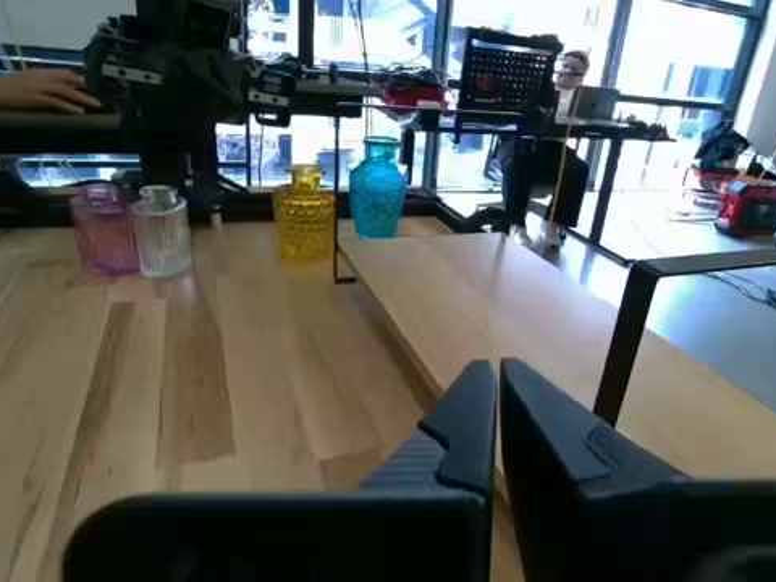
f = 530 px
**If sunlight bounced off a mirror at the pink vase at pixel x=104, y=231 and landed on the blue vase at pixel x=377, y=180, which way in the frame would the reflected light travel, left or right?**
Right.

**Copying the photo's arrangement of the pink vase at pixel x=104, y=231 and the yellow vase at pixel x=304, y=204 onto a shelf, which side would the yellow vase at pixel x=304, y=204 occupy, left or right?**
Right.

